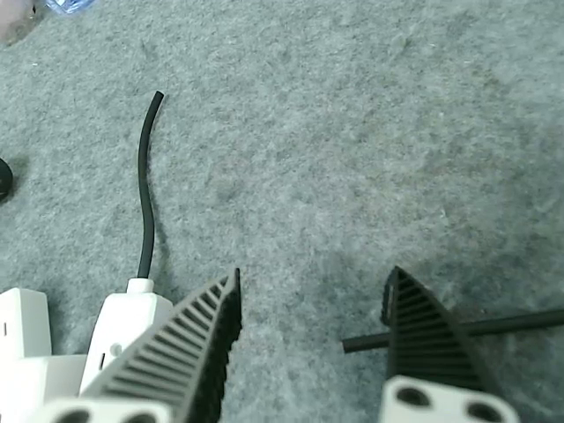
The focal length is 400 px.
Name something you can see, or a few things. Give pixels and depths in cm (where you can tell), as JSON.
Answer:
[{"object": "black cord", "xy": [145, 185]}, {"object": "white socket", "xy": [124, 322], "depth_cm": 17.4}]

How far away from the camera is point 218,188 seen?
0.213 m

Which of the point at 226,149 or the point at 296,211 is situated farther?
the point at 226,149

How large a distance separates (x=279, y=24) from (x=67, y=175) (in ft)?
0.551

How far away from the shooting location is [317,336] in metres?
0.165

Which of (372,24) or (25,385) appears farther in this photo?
(372,24)

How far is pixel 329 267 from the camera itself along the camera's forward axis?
6.90 inches

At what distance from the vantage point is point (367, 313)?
16.2 cm

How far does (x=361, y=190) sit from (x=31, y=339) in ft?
0.577

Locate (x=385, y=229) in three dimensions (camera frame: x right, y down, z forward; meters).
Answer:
(0.046, 0.008, 0.174)

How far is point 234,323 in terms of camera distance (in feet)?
0.364

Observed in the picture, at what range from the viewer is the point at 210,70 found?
10.08 inches

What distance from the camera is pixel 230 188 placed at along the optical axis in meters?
0.211

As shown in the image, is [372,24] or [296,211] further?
[372,24]

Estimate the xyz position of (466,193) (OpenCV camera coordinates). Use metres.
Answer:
(0.079, -0.008, 0.169)

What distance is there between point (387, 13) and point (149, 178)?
0.543 feet

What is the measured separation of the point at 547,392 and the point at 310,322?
0.280 ft

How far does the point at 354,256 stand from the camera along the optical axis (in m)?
0.174
